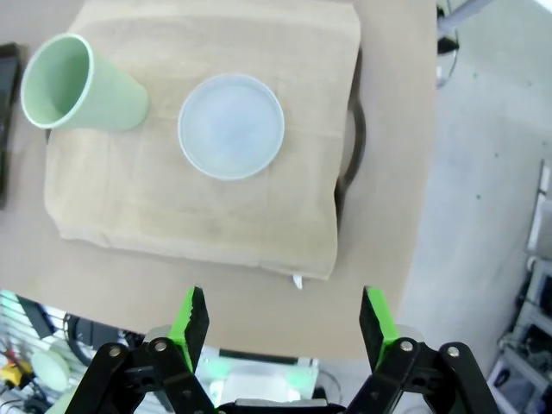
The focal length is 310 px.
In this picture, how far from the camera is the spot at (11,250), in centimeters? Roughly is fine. ~39cm
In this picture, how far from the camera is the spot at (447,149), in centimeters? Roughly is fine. ~122cm
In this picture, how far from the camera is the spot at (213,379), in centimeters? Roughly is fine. ~58cm
